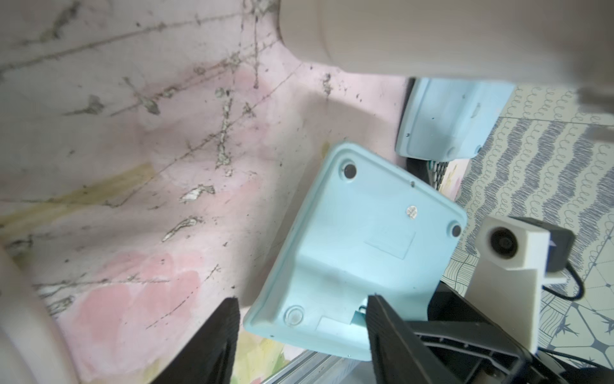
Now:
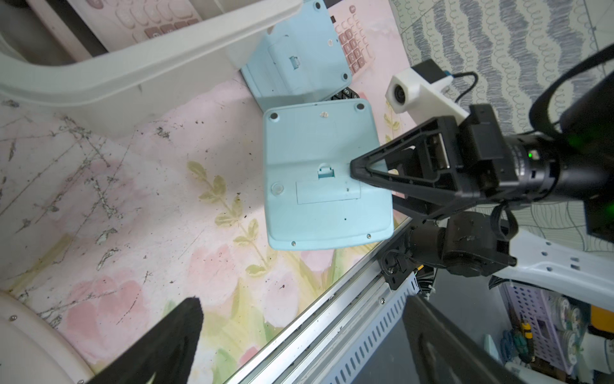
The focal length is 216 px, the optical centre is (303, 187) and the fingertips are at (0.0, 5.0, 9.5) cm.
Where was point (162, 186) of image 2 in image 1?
[290, 157]
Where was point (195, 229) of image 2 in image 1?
[287, 231]
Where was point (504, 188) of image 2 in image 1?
out of view
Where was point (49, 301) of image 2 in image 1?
[66, 268]
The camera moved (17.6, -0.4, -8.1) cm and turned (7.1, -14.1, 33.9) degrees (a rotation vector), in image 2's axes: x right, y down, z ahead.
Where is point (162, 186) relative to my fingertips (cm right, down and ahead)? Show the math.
In image 1: (290, 157)
Lens distortion: small
Without the rotation = (290, 157) rotated by (-7.1, 14.1, -33.9) degrees = (334, 179)
Shift in x = 334 − 162 = 172 px
Pixels from centre = 334 − 303 = 31 px
Depth = (focal length × move right − pixels from centre × move ahead) / shift = (216 × 17.6 − 31 × (-8.1)) / 172 = (3801.6 − (-251.1)) / 172 = 4052.7 / 172 = 23.6 cm
Right of the camera = (x − centre x) × depth / focal length = (162 − 303) × 23.6 / 216 = -15.4 cm
Down from the camera = (y − centre y) × depth / focal length = (186 − 187) × 23.6 / 216 = -0.1 cm
Offset = (right, down, depth) − fingertips = (-15.4, -0.1, 23.6) − (0.0, 5.0, 9.5) = (-15.4, -5.1, 14.1) cm
Would the fingertips close on that exact spot? no
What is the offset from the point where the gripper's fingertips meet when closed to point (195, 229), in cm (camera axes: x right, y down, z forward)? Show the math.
In image 1: (287, 231)
Lens distortion: small
Without the rotation = (287, 231) rotated by (-7.1, 14.1, -33.9) degrees = (375, 246)
Shift in x = 375 − 195 = 180 px
Pixels from centre = 375 − 303 = 72 px
Depth = (focal length × move right − pixels from centre × move ahead) / shift = (216 × 17.6 − 72 × (-8.1)) / 180 = (3801.6 − (-583.2)) / 180 = 4384.8 / 180 = 24.4 cm
Right of the camera ≈ -12.1 cm
Down from the camera ≈ 4.5 cm
Offset = (right, down, depth) − fingertips = (-12.1, 4.5, 24.4) − (0.0, 5.0, 9.5) = (-12.1, -0.5, 14.9) cm
Would the fingertips close on that exact spot? no
